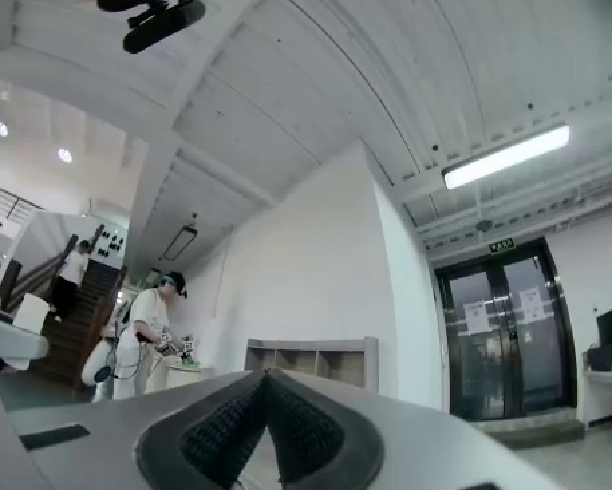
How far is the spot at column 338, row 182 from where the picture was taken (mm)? Approximately 1635 mm
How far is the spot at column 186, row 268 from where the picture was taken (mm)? Approximately 3874 mm
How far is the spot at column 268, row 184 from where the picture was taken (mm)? Approximately 2137 mm
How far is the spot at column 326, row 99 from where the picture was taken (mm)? Approximately 1439 mm
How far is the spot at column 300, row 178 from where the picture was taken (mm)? Approximately 2065 mm
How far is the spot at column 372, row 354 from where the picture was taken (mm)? Approximately 813 mm
